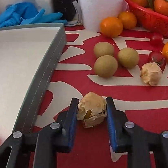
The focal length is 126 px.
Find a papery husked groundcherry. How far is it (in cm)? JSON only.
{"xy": [91, 111], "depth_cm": 9.8}
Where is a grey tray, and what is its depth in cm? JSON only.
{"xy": [45, 61], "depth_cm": 12.8}
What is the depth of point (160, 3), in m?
0.161
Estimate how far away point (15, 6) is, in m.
0.190
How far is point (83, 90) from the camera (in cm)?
14.0
